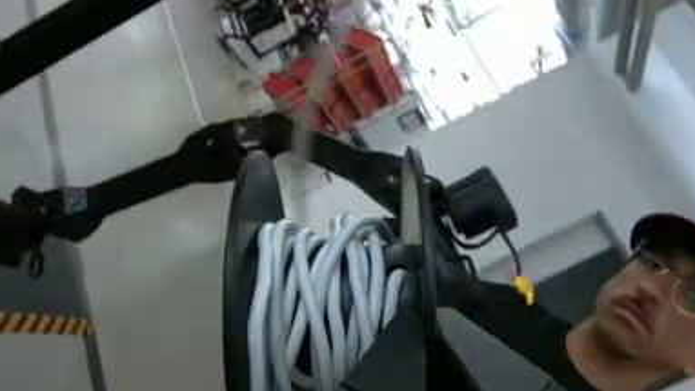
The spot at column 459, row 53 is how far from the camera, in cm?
439.1
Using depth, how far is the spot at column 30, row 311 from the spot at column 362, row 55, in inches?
135.3
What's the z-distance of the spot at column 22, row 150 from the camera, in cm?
253.2
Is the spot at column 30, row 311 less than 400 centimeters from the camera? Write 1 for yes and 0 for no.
1
